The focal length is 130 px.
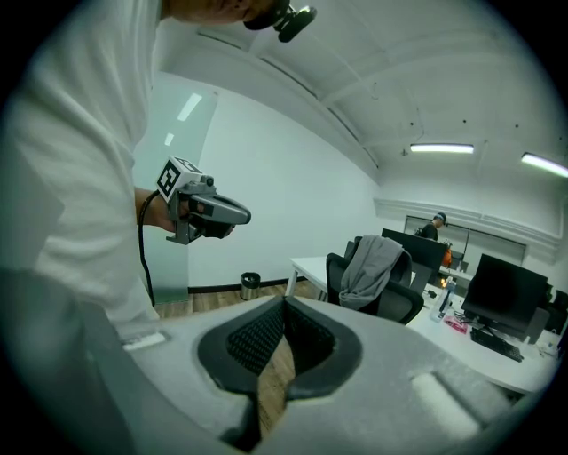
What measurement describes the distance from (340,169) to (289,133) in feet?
4.573

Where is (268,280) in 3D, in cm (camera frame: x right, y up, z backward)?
(-26.8, -87.3, -210.2)

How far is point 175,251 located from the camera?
4.261ft

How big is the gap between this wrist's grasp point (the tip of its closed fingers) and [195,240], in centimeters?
173.3

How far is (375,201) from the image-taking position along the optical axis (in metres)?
3.800

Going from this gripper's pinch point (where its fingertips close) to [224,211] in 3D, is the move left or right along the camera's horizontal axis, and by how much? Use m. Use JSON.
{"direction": "left", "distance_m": 0.085}

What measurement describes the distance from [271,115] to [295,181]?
1109 millimetres

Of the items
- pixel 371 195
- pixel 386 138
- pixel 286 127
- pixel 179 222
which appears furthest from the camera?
pixel 371 195

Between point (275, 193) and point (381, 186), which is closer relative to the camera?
point (275, 193)

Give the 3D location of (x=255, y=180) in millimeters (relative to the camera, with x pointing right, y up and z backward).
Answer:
(-404, 629, -1752)

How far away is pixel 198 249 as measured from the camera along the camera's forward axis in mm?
1487

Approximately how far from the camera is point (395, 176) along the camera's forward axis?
350.5 centimetres

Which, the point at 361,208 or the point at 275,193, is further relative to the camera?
the point at 361,208

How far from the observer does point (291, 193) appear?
6.863 ft

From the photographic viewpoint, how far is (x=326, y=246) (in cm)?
272.9

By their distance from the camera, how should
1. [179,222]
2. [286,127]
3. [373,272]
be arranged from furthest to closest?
[286,127]
[373,272]
[179,222]

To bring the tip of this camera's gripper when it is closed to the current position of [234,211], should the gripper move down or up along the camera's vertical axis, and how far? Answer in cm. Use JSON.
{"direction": "up", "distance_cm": 7.6}

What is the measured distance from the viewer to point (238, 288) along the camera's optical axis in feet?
6.094

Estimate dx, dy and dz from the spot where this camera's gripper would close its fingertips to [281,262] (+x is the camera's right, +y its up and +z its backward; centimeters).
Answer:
(-4.4, -53.8, -207.7)

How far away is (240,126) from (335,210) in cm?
230.9

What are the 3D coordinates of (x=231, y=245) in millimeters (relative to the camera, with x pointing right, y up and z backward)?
(-715, -249, -1708)

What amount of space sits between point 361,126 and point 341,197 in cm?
213.1

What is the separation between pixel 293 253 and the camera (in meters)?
2.286

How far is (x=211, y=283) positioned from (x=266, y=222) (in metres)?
1.163

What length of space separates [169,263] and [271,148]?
202.0cm

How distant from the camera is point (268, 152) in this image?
1.784 meters

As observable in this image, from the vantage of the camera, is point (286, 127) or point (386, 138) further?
point (386, 138)
